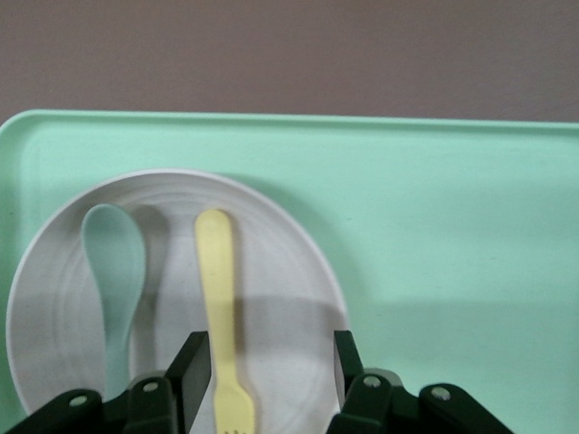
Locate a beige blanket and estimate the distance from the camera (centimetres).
no beige blanket in view
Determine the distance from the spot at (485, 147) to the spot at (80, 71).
~24.8 centimetres
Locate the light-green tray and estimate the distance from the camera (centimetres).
(447, 231), 21.4 centimetres
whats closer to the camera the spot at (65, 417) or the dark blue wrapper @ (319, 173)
not in frame
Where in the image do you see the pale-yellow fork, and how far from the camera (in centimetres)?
(221, 308), 21.7 centimetres
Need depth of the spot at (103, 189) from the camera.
~20.5 centimetres
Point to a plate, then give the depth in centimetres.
(284, 298), 22.3 centimetres
